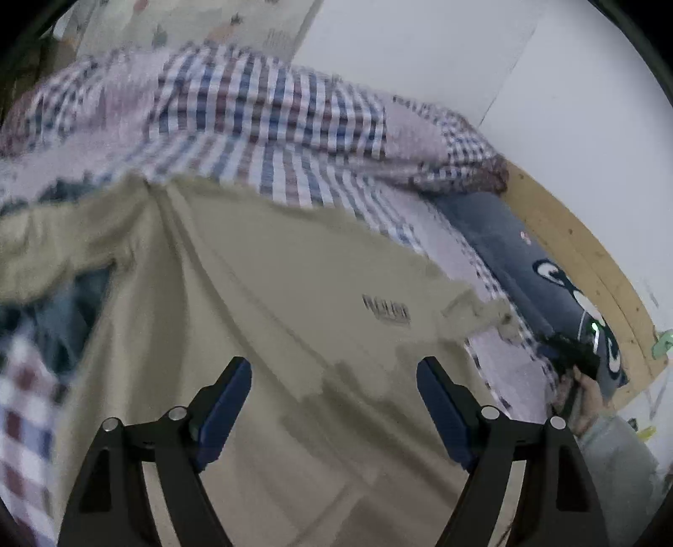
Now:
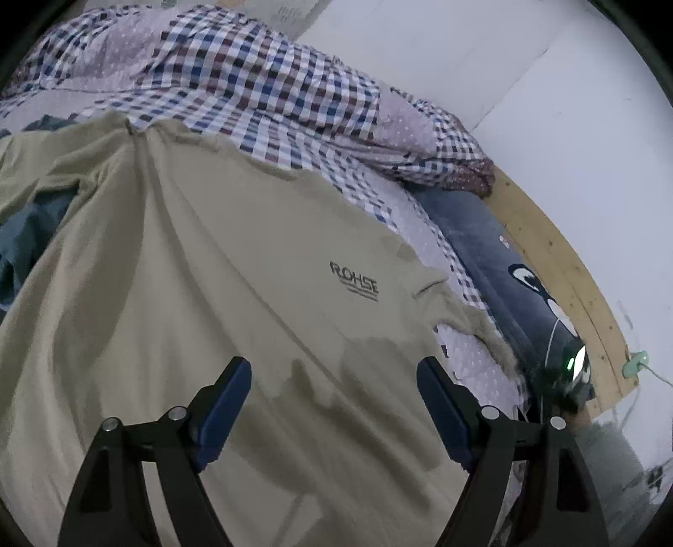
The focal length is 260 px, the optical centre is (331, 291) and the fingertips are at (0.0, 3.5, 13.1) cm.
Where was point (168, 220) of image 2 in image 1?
[208, 282]
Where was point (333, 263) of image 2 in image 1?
[365, 297]
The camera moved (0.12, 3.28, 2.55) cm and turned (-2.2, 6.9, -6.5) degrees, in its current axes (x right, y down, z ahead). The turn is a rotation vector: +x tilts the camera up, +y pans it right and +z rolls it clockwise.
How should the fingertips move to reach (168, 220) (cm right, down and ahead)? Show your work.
Same point in image 1: (208, 282)
Lens distortion: too large to triangulate
Depth ≈ 20.9 cm
Right of the camera ≈ -15.8 cm
Down from the camera ≈ -6.9 cm
Offset = (right, down, depth) − fingertips = (-15.8, -6.9, 20.9) − (0.0, 3.5, 13.1) = (-15.8, -10.4, 7.8) cm
Between the fingers? no
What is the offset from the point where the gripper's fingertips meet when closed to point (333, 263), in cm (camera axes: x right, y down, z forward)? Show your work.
Same point in image 1: (365, 297)
Lens distortion: small
With the camera's turn undone = (365, 297) rotated by (2.2, -6.9, 6.5) degrees = (333, 289)
Shift in y = 289 − 263 = 26 px
Pixels from centre = 289 − 291 = -2 px
Depth = (focal length × move down − pixels from centre × move ahead) / shift = (260 × 3.28 − (-2) × 2.55) / 26 = (852.8 − (-5.1)) / 26 = 857.9 / 26 = 33.0 cm
Right of the camera = (x − centre x) × depth / focal length = (333 − 331) × 33.0 / 260 = 0.3 cm
Down from the camera = (y − centre y) × depth / focal length = (263 − 291) × 33.0 / 260 = -3.6 cm
Offset = (right, down, depth) − fingertips = (0.3, -3.6, 33.0) − (0.0, 3.5, 13.1) = (0.3, -7.1, 19.9) cm
Between the fingers? no
